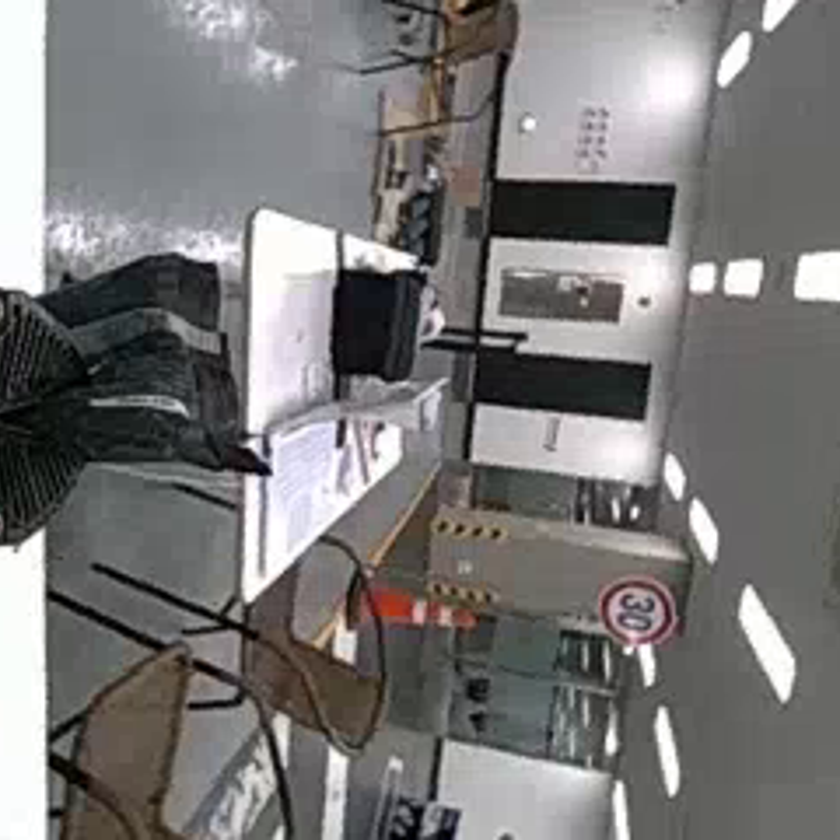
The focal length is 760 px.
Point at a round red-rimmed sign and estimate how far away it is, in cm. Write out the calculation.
Position in the image: (638, 614)
Endpoints: (600, 612), (677, 612)
Size in pixels = 677 - 600 = 77 px
Real size ≈ 47.8 cm
Depth = focal length × real size / size in pixels = 760 × 47.8 / 77 = 471.8 cm
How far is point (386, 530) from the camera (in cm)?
626.0
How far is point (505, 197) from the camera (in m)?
9.07
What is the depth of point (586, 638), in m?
10.21
